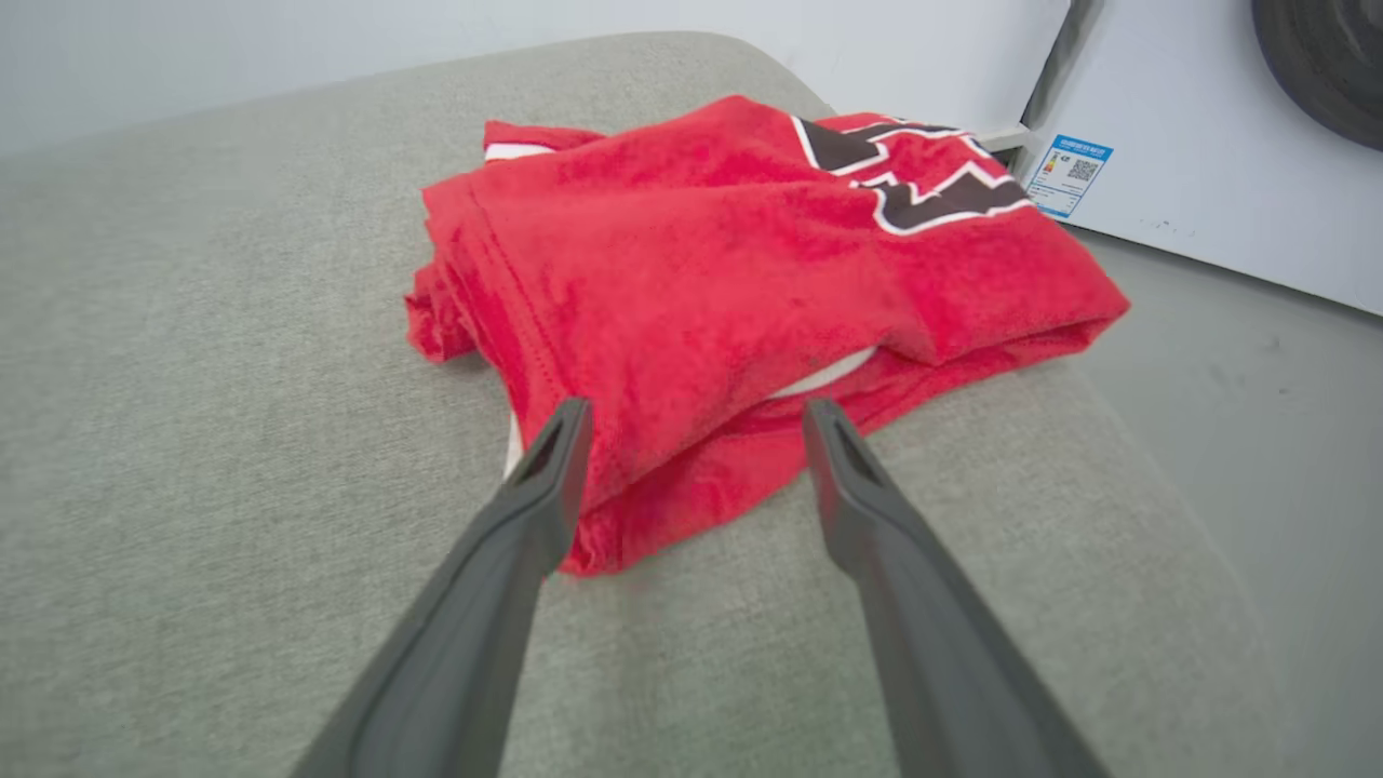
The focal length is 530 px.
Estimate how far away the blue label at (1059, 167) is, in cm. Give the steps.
Real size ≈ 7.6 cm
Edge pixels: (1043, 156), (1089, 187)
Size in the image = √((1089 − 1043)² + (187 − 156)²) = 55 px
Depth = focal length × real size ÷ size in the image = 530 × 7.6 ÷ 55 = 73.2 cm
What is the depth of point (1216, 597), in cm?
14.6
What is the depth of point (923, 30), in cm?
62.6
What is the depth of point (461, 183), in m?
0.175
